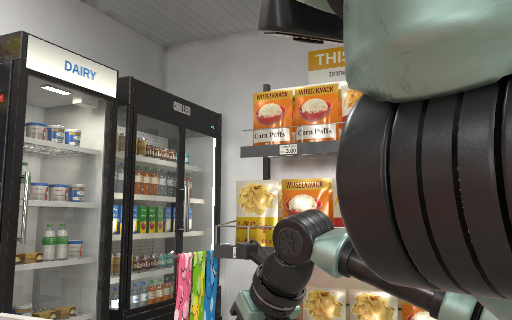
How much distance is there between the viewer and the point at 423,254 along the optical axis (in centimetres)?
16.4

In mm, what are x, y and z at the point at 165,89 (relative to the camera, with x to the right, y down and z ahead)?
(-891, -694, 4528)

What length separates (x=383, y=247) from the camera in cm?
17.5

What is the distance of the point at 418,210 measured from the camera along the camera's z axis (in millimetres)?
158

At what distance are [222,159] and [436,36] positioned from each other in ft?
13.23

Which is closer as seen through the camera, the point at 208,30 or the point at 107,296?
the point at 107,296

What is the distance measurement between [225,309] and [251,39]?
2408 millimetres

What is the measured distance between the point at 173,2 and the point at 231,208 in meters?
1.78

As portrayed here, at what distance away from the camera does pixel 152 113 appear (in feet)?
10.67

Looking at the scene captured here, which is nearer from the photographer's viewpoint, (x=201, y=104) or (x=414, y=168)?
(x=414, y=168)

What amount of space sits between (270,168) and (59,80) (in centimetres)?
131.0

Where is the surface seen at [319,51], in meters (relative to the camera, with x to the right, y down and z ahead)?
(0.536, -0.916, 3.881)

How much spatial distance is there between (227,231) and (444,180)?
13.017 ft

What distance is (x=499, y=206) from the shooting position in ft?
0.46

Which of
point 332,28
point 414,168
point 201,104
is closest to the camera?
point 414,168

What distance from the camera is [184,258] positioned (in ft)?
4.66

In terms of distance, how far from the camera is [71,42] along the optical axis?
3.52 m

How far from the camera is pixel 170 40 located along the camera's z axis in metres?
4.44

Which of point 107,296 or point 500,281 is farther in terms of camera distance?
point 107,296

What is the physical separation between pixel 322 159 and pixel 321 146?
279mm

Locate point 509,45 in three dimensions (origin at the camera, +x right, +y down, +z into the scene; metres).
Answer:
(0.077, -0.035, 0.140)

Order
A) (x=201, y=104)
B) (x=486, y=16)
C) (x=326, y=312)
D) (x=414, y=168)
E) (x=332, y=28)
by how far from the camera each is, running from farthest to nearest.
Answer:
(x=201, y=104) → (x=326, y=312) → (x=332, y=28) → (x=414, y=168) → (x=486, y=16)

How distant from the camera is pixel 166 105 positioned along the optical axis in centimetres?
343.5
